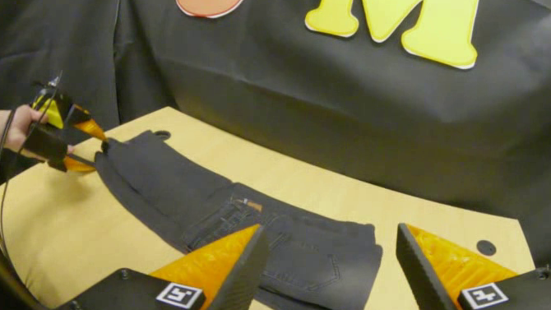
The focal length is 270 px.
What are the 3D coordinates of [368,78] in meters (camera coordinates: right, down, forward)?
(0.184, -0.173, 0.481)

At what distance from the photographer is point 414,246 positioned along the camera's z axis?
110 mm

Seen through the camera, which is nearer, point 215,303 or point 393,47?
point 215,303

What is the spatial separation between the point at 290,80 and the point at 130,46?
789mm

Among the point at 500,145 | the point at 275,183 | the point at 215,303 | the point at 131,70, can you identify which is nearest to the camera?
the point at 215,303

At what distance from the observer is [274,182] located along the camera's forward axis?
1.967ft

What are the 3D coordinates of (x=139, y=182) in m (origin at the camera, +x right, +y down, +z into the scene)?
(-0.298, 0.074, 0.518)

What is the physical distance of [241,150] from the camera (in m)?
0.71

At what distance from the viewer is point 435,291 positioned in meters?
0.07

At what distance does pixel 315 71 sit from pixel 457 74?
0.30 meters

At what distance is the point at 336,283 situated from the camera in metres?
0.35

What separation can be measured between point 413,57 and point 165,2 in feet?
2.59

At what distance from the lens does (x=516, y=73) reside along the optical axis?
311 mm

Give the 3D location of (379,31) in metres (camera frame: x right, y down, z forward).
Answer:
(0.194, -0.272, 0.430)

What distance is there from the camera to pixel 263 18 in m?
0.54

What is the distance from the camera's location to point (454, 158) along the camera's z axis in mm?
472

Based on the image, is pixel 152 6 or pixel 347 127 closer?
pixel 347 127

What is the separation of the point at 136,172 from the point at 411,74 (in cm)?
63.2

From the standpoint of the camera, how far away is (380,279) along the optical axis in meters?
0.37

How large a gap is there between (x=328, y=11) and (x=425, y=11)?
0.660ft

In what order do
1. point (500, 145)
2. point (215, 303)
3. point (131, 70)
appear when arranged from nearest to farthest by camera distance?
point (215, 303), point (500, 145), point (131, 70)

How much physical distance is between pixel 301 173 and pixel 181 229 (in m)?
0.33

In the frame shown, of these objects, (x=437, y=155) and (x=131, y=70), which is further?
(x=131, y=70)
